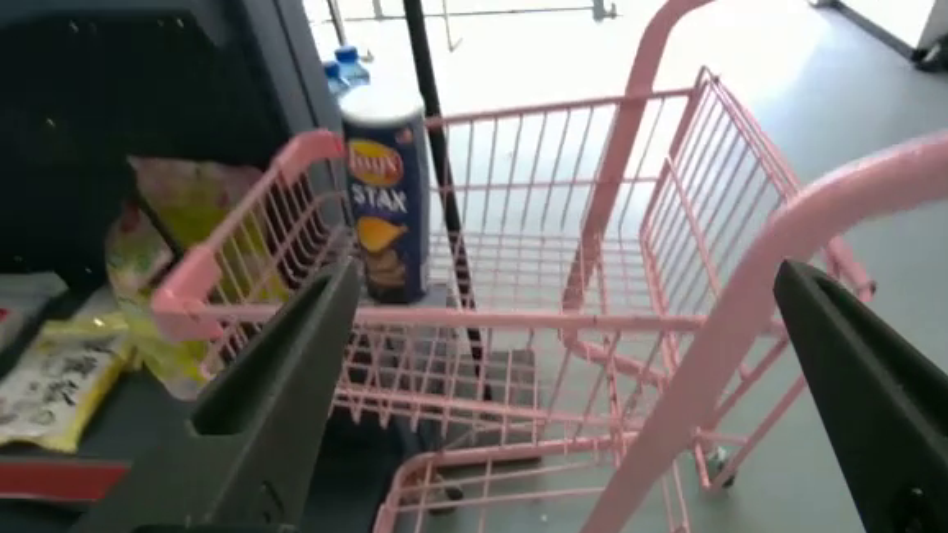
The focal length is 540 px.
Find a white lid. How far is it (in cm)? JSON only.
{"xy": [381, 105], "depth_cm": 43.5}
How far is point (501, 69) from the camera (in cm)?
303.6
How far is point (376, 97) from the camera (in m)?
0.442
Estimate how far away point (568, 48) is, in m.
3.201
